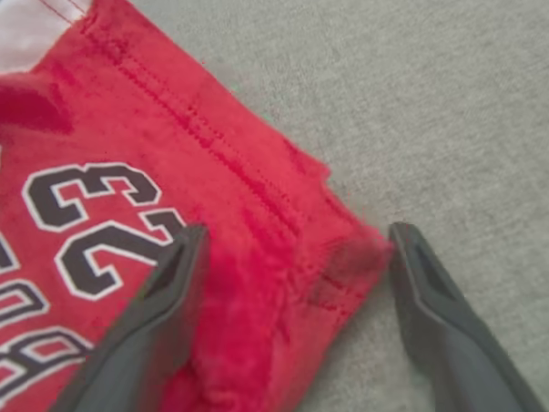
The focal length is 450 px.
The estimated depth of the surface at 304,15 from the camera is 0.181 m.
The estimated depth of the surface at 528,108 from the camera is 0.116 m.
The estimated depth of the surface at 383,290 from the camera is 0.101 m.
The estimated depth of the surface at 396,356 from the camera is 0.091 m.
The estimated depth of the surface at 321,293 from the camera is 0.096 m.
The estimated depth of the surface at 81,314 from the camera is 0.097 m.
